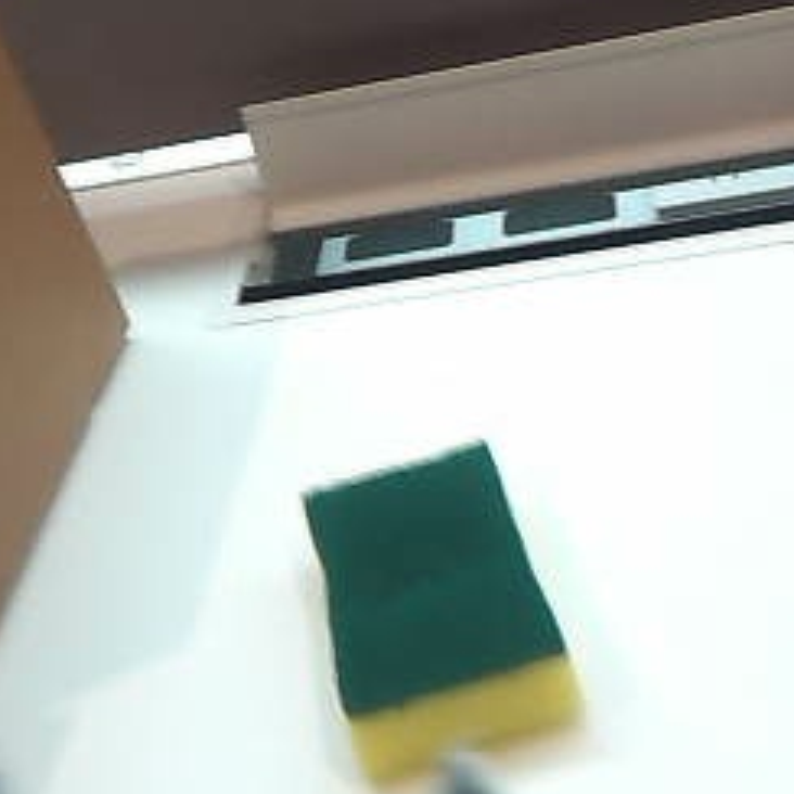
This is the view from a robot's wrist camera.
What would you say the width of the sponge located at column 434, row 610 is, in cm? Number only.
6.8
